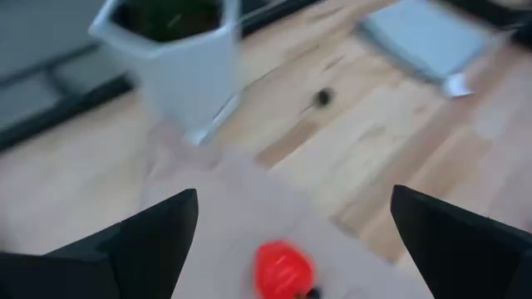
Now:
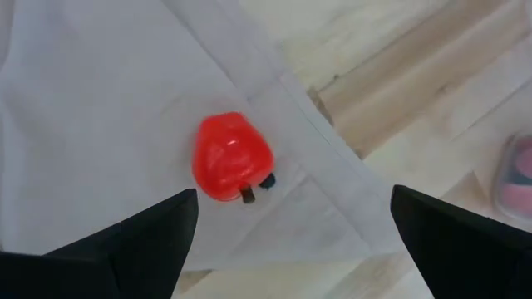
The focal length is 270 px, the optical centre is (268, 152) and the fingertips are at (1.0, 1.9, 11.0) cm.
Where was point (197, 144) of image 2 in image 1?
[255, 267]
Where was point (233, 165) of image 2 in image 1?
[282, 275]
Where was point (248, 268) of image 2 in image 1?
out of view
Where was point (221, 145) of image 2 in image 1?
[272, 264]
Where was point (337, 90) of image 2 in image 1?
[352, 214]
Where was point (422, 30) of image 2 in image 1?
[401, 160]
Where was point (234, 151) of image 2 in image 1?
[282, 265]
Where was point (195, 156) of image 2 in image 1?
[255, 276]
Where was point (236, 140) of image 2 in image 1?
[282, 257]
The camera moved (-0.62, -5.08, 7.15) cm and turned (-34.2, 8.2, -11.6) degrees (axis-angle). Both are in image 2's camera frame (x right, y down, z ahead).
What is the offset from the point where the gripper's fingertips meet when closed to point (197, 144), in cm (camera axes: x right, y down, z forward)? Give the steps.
In image 1: (255, 267)
Lens distortion: small
Without the rotation = (255, 267) rotated by (34.2, -8.2, 11.6) degrees = (211, 91)
Shift in y = 91 − 144 = -53 px
Pixels from centre = 91 − 152 = -61 px
Depth = (focal length × move down − pixels from centre × move ahead) ÷ shift = (270 × (-5.08) − (-61) × 7.15) ÷ (-53) = (-1371.6 − (-436.15)) ÷ (-53) = -935.45 ÷ (-53) = 17.7 cm
Right of the camera = (x − centre x) × depth ÷ focal length = (197 − 268) × 17.7 ÷ 270 = -4.7 cm
Down from the camera = (y − centre y) × depth ÷ focal length = (144 − 152) × 17.7 ÷ 270 = -0.5 cm
Offset = (right, down, depth) − fingertips = (-4.7, -0.5, 17.7) − (1.0, 1.9, 11.0) = (-5.7, -2.4, 6.7) cm
Is that point where the fingertips would close? no
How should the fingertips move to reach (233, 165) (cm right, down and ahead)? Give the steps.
In image 1: (282, 275)
Lens distortion: small
Without the rotation = (282, 275) rotated by (34.2, -8.2, 11.6) degrees = (235, 103)
Shift in y = 103 − 165 = -62 px
Pixels from centre = 103 − 152 = -49 px
Depth = (focal length × move down − pixels from centre × move ahead) ÷ shift = (270 × (-5.08) − (-49) × 7.15) ÷ (-62) = (-1371.6 − (-350.35)) ÷ (-62) = -1021.25 ÷ (-62) = 16.5 cm
Right of the camera = (x − centre x) × depth ÷ focal length = (233 − 268) × 16.5 ÷ 270 = -2.1 cm
Down from the camera = (y − centre y) × depth ÷ focal length = (165 − 152) × 16.5 ÷ 270 = 0.8 cm
Offset = (right, down, depth) − fingertips = (-2.1, 0.8, 16.5) − (1.0, 1.9, 11.0) = (-3.1, -1.1, 5.5) cm
Is that point where the fingertips would close? no
